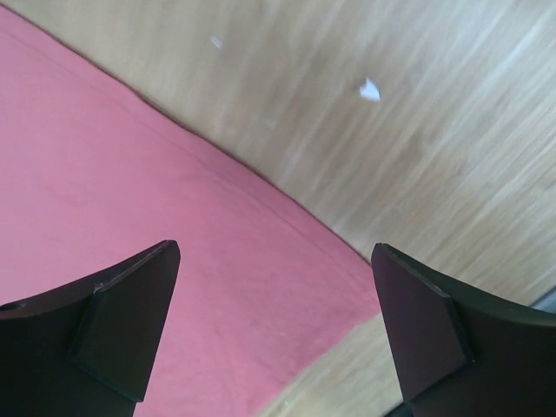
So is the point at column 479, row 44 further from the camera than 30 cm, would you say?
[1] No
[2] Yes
1

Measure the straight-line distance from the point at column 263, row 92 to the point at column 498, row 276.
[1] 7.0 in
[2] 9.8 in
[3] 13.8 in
1

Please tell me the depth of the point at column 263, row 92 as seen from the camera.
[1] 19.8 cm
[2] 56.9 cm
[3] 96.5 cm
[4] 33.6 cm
1

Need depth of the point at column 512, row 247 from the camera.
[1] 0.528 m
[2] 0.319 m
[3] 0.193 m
3

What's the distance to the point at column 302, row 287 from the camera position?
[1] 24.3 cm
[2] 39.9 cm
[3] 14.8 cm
1

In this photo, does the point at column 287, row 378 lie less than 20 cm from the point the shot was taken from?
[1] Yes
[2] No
2

